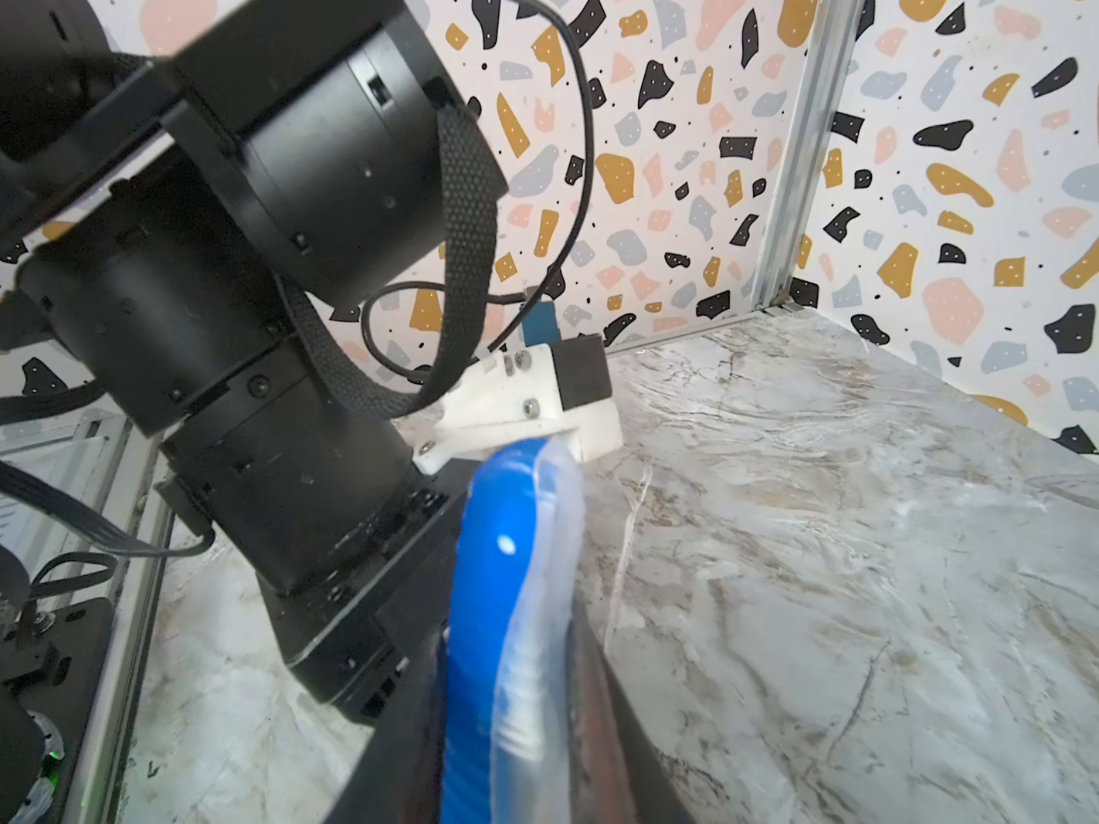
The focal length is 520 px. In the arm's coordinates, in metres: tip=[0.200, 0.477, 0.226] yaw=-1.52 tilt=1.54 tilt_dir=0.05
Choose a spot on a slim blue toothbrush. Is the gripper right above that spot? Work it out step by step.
Slim blue toothbrush: pixel (498, 581)
Where the gripper would land: (510, 653)
Error right in the picture ≈ -0.001 m
Error up in the picture ≈ -0.006 m, ignoring height (the point only appears above the landing spot because of the viewpoint)
Picture right, in the arm's axes = (cos(yaw), sin(yaw)) = (cos(-1.52), sin(-1.52)) = (0.051, -0.999)
Picture up, in the arm's axes = (-sin(yaw), cos(yaw)) = (0.999, 0.051)
Move = error right · picture right + error up · picture up = -0.001 · (0.051, -0.999) + (-0.006) · (0.999, 0.051) = (-0.006, 0.001) m
New position = tip + move = (0.200, 0.477) + (-0.006, 0.001) = (0.194, 0.478) m
Distance to move = √((-0.006)² + 0.001²) = 0.006 m
Lined up (within 0.02 m)? 0.006 < 0.02, so yes
